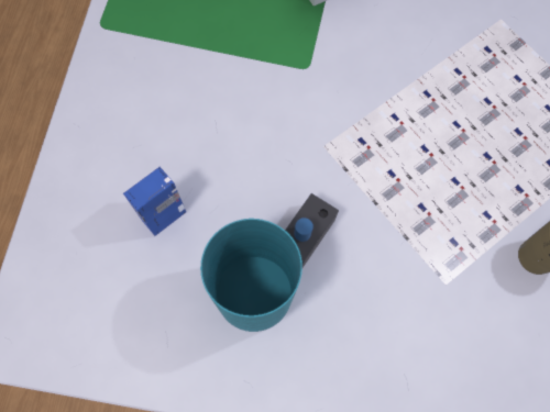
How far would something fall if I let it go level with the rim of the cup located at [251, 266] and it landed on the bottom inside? 118 millimetres
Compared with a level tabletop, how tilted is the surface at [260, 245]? 89°
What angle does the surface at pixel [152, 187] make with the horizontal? 0°
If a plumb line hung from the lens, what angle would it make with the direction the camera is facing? 21°
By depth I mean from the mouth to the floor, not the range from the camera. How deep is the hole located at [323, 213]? 7 millimetres
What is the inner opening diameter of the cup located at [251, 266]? 84 millimetres
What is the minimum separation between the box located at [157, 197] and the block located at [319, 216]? 109 millimetres
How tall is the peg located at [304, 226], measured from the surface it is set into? 24 millimetres
